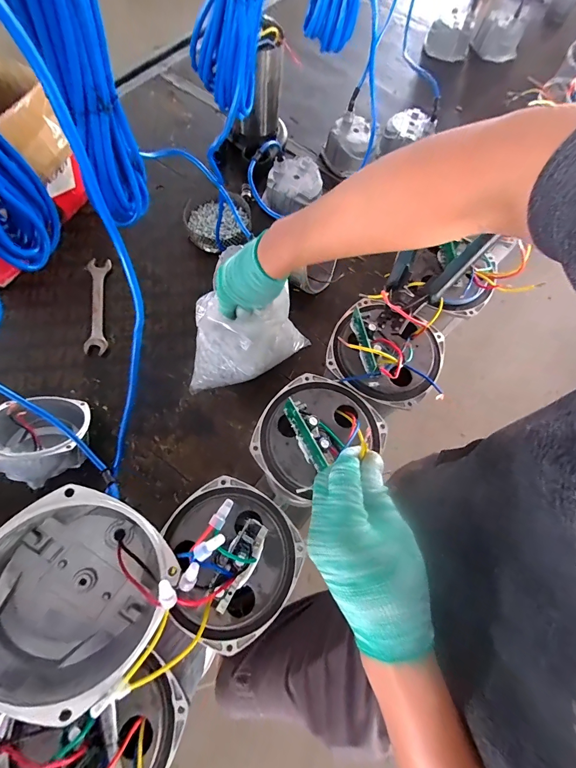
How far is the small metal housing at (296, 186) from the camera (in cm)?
73.9
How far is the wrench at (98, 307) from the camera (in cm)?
66.0
